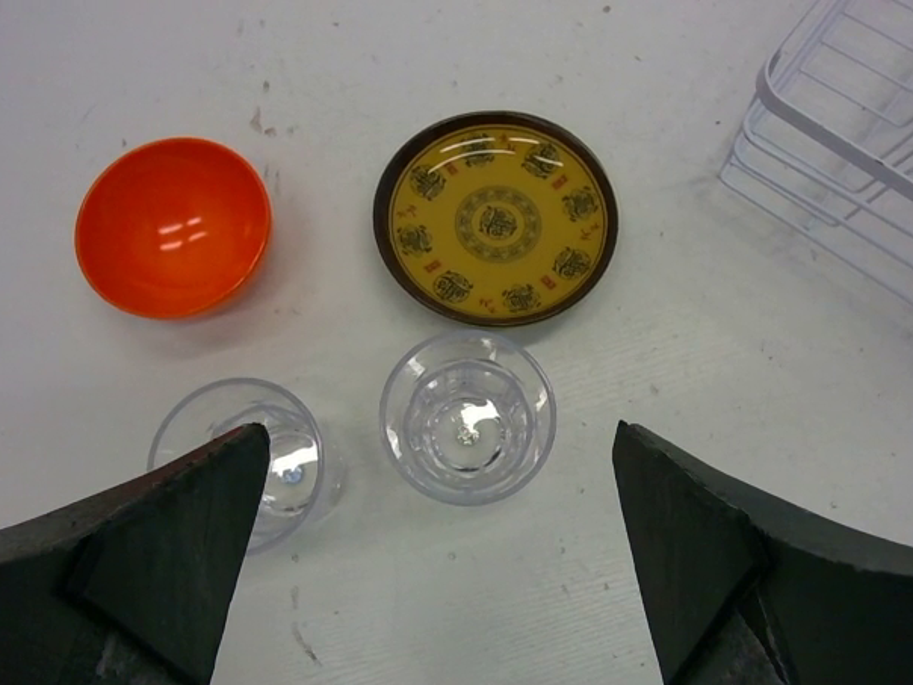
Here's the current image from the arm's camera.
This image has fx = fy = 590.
Input: How much more must the gripper move forward for its fingers to be level with the olive-yellow patterned plate at (x=496, y=210)?
A. 5 in
B. 10 in
Output: B.
Input: How far ahead of your fingertips is the dish rack at (x=836, y=150), counting only the way the gripper faces?
A. 11 in
B. 28 in
C. 7 in
D. 18 in
Output: C.
Input: Distance of the orange bowl at (x=174, y=220) from the lens?
A. 45 in
B. 14 in
C. 25 in
Output: B.
Input: What's the horizontal offset of the orange bowl at (x=174, y=220) from the tool tip in this view?
A. 7 in to the left
B. 7 in to the right
Output: A.
Input: lateral delta fingertips to the dish rack at (x=836, y=150)
A. 7 in to the right
B. 7 in to the left
Output: A.
Input: Determine whether the olive-yellow patterned plate at (x=496, y=210) is positioned to the right of the gripper in the frame.
A. Yes
B. No
Output: A.
